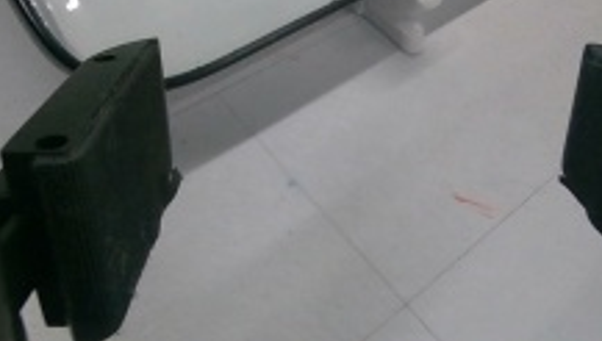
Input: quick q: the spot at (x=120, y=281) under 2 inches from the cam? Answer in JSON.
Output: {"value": false}
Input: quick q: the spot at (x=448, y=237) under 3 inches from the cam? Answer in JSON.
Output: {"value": false}
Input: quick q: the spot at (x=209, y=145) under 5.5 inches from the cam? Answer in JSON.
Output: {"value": false}
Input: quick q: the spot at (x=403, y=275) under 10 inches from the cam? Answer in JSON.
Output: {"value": true}
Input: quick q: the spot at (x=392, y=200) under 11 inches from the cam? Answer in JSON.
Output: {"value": true}
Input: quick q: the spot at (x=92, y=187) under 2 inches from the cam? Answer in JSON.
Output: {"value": false}
